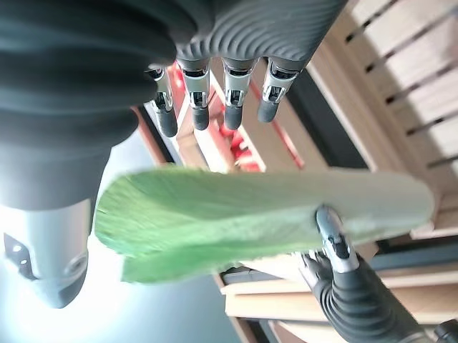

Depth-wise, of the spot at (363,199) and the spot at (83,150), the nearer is the spot at (83,150).
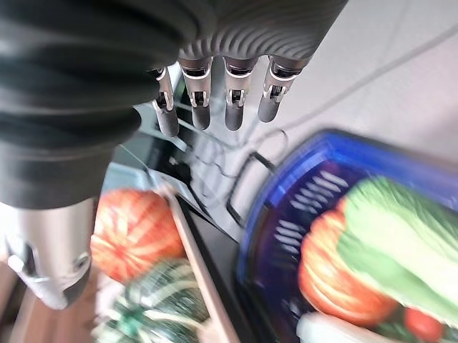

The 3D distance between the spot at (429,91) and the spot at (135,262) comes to 875 mm.
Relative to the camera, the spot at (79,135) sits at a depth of 52 mm.
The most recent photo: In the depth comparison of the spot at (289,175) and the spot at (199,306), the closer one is the spot at (199,306).
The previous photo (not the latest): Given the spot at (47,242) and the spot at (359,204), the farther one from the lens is the spot at (359,204).
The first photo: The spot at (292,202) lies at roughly 158 mm from the camera.
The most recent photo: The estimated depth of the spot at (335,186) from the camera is 425 mm.
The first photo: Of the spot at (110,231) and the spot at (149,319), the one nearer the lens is the spot at (110,231).
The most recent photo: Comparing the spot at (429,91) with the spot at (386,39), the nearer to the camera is the spot at (429,91).
